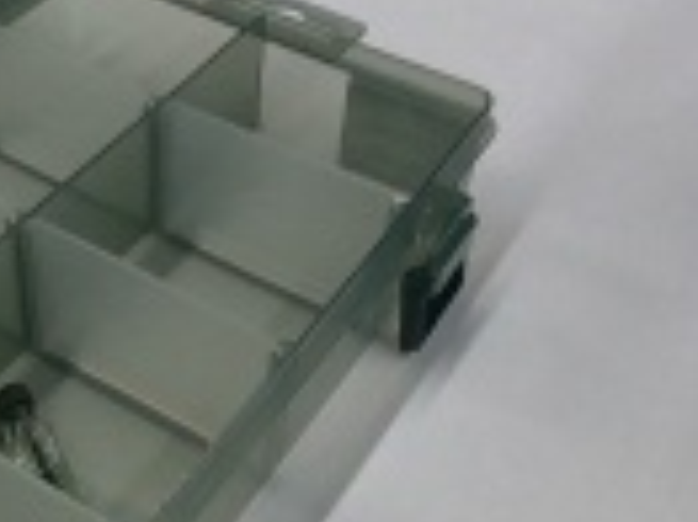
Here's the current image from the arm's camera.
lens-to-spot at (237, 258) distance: 27.3 centimeters.
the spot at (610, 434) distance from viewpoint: 25.6 centimeters.
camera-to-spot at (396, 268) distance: 24.5 centimeters.
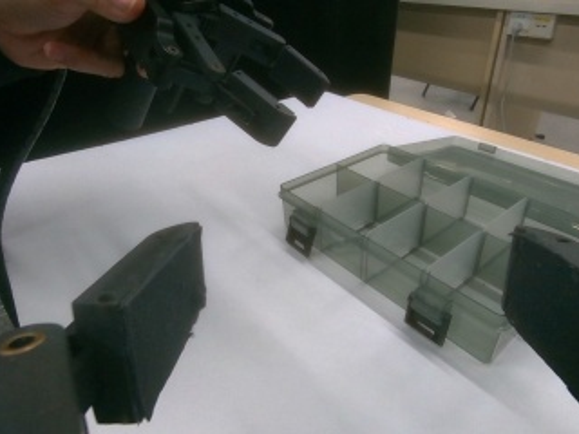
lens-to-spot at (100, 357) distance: 6.6 centimeters.
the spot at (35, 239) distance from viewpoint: 34.0 centimeters.
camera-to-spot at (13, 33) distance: 22.9 centimeters.
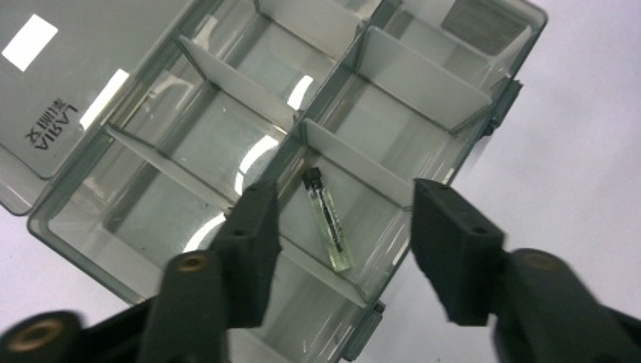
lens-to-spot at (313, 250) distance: 16.4 centimeters.
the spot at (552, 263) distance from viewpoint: 6.4 centimeters.
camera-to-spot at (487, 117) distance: 13.1 centimeters.
